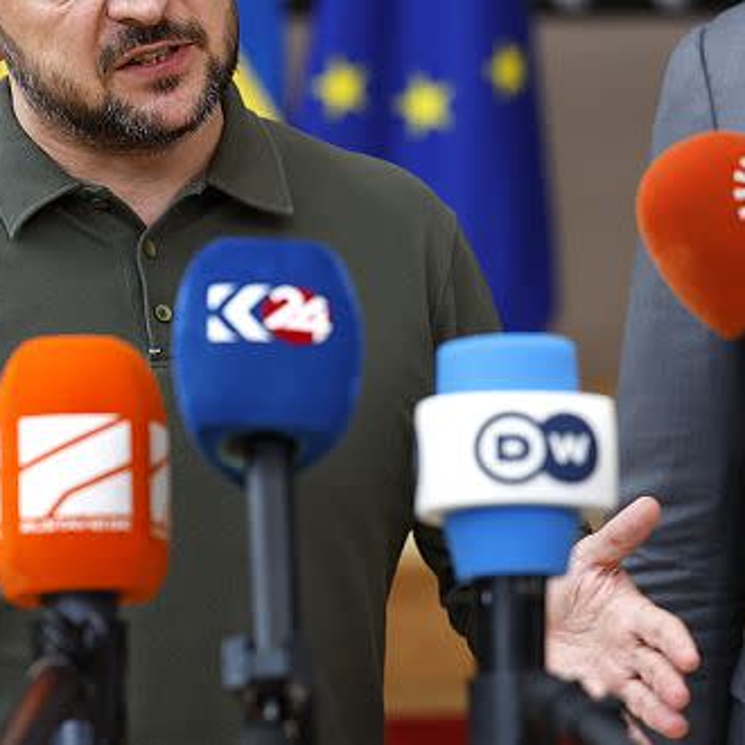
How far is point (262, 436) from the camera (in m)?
2.451
